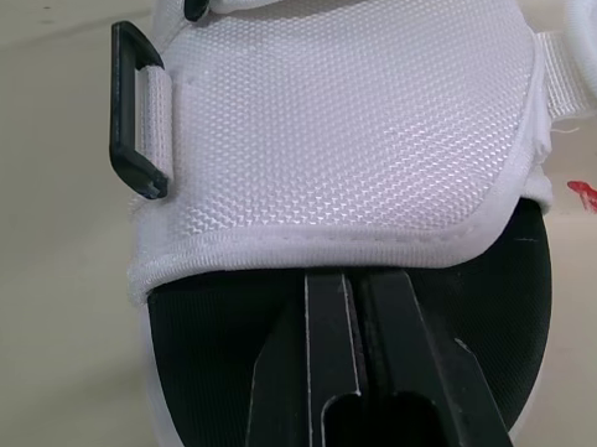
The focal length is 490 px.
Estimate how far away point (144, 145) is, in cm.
8.3
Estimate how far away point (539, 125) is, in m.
0.103
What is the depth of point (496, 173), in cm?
9.1
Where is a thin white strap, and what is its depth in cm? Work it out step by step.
Pixel: (572, 100)
Endpoints: (563, 37), (576, 117)
Size in the image = √((576 - 563)² + (117 - 37)²) = 81 px
Physical size ≈ 1.8 cm
Depth = focal length × physical size / size in the image = 490 × 1.8 / 81 = 10.9 cm
